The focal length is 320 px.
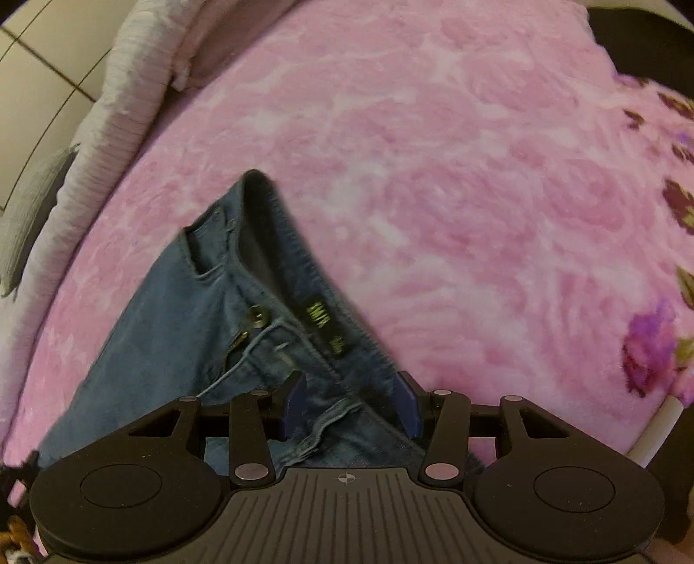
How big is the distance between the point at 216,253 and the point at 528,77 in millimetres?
339

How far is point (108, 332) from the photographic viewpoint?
387mm

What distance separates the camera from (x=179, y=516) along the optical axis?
41 millimetres

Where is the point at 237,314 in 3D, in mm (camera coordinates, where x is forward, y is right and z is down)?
(221, -78, 9)

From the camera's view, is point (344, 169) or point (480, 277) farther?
point (344, 169)

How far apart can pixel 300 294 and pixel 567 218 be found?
194 mm

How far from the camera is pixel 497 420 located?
81 mm

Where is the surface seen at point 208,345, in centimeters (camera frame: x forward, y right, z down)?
(23.0, -10.6, 3.4)

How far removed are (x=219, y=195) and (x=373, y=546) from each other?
1.277 ft

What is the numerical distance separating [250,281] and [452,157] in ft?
0.607

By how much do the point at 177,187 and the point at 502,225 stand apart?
42.7 centimetres

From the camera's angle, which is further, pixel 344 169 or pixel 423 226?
pixel 344 169

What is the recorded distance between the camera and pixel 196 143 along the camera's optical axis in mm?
430

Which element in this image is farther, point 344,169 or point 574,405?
point 344,169

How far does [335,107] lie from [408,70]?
95mm

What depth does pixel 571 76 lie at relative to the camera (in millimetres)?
199

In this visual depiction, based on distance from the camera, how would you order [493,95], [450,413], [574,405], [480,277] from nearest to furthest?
1. [450,413]
2. [574,405]
3. [480,277]
4. [493,95]

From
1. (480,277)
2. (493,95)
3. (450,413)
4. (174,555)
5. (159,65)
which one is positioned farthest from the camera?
(159,65)

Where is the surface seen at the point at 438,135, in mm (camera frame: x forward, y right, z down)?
(248, 80, -144)

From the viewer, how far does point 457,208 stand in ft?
0.721

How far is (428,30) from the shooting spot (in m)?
0.301

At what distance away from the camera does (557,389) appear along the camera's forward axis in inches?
6.17

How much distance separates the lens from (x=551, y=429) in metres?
0.068
